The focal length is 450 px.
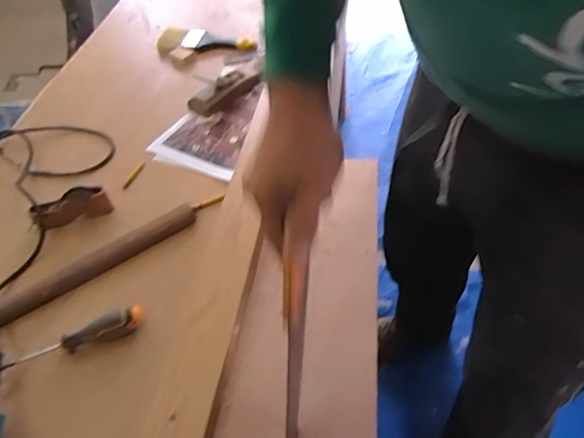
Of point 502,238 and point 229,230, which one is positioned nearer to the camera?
point 502,238

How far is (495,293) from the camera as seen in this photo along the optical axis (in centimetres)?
53.6

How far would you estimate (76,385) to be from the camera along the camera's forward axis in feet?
1.829

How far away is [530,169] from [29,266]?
68.2cm

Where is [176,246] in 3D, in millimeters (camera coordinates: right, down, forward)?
(-168, 40, 680)

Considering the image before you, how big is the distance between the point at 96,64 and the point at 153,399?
0.817 meters

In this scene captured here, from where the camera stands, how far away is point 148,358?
0.553 meters

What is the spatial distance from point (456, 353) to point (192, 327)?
0.852 meters

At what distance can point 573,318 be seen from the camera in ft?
1.535

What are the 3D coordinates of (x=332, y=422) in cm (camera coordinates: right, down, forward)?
(4.4, 21.8, 48.5)

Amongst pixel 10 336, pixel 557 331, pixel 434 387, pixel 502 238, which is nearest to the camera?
pixel 557 331

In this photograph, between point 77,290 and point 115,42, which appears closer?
point 77,290

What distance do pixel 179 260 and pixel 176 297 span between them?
0.218 feet

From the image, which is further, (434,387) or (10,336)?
(434,387)

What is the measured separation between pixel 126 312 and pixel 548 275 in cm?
50.6

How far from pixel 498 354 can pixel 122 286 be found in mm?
500

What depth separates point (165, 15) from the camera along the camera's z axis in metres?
1.202

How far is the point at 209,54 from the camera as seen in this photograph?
104.2cm

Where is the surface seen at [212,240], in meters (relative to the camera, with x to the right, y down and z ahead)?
(-0.114, 0.031, 0.663)

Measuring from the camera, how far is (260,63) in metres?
0.964

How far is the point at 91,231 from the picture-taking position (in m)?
0.711

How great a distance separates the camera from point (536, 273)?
50.1cm

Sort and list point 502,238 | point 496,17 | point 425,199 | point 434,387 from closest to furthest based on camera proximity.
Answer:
point 496,17
point 502,238
point 425,199
point 434,387
